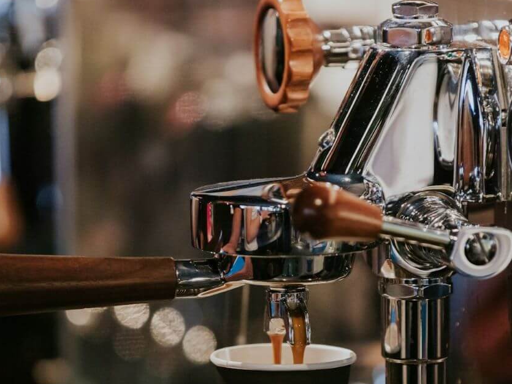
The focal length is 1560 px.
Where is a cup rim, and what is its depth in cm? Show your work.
Location: (283, 367)
Opposite edges: (210, 360), (355, 360)
Size in pixels = 355 - 210 = 145 px
Actual size ≈ 7.3 cm
Distance = focal length * actual size / size in pixels = 1560 * 7.3 / 145 = 78.5 cm
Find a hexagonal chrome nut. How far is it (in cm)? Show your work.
Location: (415, 33)
Opposite edges: (378, 33), (452, 32)
Size in pixels = sqrt((452 - 378)^2 + (33 - 32)^2) = 74 px
Actual size ≈ 3.7 cm
Distance = focal length * actual size / size in pixels = 1560 * 3.7 / 74 = 78.0 cm
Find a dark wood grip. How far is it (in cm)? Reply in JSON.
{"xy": [37, 283], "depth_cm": 74.1}
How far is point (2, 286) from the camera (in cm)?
73.5
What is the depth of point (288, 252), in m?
0.76
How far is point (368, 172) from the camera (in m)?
0.80
